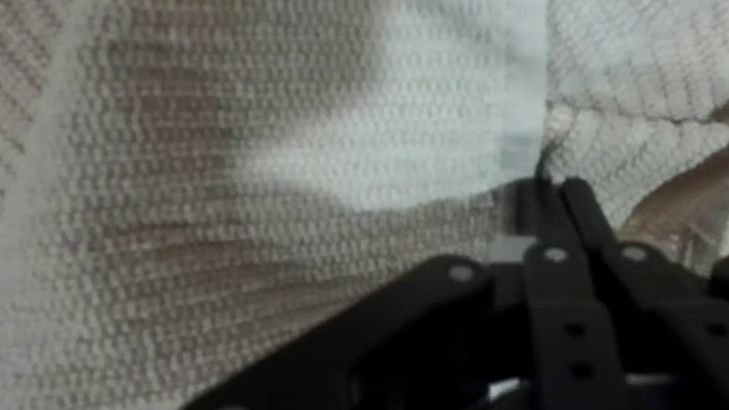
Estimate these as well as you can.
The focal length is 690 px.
Query: Camera distance of the towel @ (282, 58) in centimeters? Round it.
Result: Its depth is about 16 cm.
Query: Give an estimate of the distance between the towel @ (282, 58) and the spot at pixel (712, 176). In centimeters, please. Round it.
Result: About 11 cm apart.
Query: From the camera, how far is the spot at pixel (712, 176) in centimeters? Round it.
Result: Roughly 17 cm.
Query: Give me the depth of the spot at pixel (292, 218). In centimeters, please. Round it.
Result: Maybe 17 cm.
Query: Tell me the distance between the camera and the spot at pixel (235, 216). In centimeters, please. Round it.
Result: Around 17 cm.
Query: How far do you reckon the spot at pixel (287, 104) is from the spot at pixel (193, 344) in centimeters? Round it.
Result: Estimated: 6 cm.
